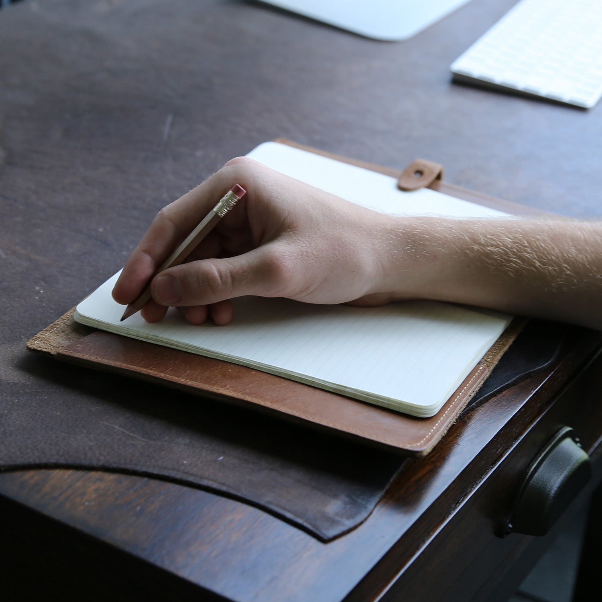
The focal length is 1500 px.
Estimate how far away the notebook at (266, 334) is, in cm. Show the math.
Edges: (104, 281), (464, 380)
True size ≈ 19.2 cm
Size in the image = √((464 - 104)² + (380 - 281)²) = 373 px
Distance from the camera = focal length × true size / size in the image = 1500 × 19.2 / 373 = 77.2 cm
